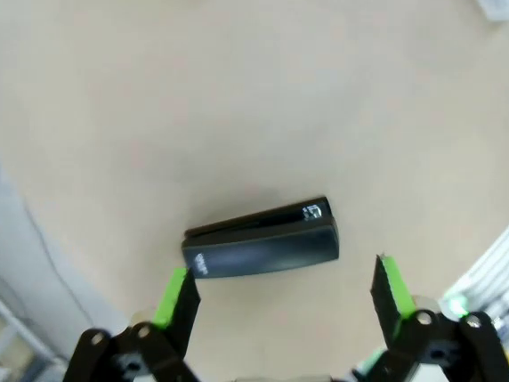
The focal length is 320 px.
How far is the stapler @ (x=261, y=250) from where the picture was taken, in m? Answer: about 0.217 m
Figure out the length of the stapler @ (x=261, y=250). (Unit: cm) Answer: about 11.2 cm
